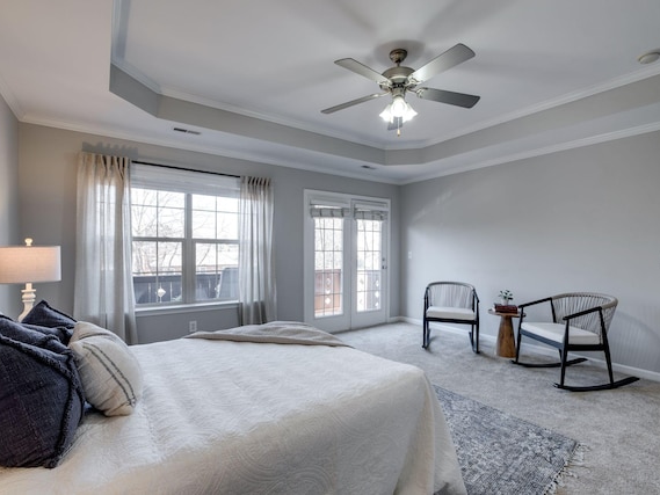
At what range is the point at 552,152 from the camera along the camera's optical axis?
409 cm

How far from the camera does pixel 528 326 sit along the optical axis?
359cm

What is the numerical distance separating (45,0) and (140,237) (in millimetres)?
2424

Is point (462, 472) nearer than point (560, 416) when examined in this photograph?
Yes

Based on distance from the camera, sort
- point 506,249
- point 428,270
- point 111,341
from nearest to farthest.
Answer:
point 111,341, point 506,249, point 428,270

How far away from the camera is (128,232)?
3.59 metres

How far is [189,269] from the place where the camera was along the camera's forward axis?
13.4 ft

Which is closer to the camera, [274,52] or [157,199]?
[274,52]

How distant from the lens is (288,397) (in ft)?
4.82

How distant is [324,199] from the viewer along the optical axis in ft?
16.8

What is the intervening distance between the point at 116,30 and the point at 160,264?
7.66 ft

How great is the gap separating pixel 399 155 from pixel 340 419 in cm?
416

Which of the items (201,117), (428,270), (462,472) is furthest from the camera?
(428,270)

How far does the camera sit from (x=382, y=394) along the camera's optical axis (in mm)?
1572

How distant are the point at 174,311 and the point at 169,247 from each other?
2.38 ft

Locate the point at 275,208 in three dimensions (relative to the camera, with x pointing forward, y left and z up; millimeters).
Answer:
(4663, 731, 531)

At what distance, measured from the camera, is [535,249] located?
4267mm

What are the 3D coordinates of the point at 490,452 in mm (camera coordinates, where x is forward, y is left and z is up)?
(2140, -993, -1272)

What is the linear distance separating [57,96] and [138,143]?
928 mm

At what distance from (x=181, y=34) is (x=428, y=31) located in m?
1.71

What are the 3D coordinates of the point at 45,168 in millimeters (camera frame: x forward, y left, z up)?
(3308, 2692, 749)

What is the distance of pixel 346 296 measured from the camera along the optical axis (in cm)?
538

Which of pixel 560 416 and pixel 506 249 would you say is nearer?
pixel 560 416
